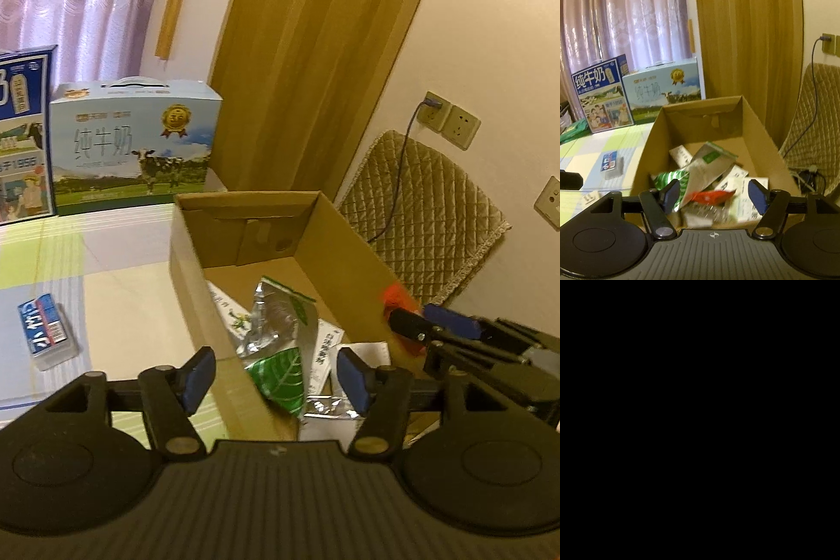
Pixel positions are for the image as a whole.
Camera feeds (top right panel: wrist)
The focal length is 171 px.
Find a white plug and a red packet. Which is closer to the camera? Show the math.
White plug: pixel (589, 198), depth ≈ 30.7 cm
Red packet: pixel (712, 197), depth ≈ 25.9 cm
Depths: 25.9 < 30.7
Closer: red packet
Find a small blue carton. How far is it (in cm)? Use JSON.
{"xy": [610, 164], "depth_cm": 40.0}
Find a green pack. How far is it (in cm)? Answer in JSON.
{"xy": [573, 132], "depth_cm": 56.5}
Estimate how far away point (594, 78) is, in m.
0.480
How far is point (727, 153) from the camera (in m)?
0.377
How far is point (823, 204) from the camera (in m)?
0.071
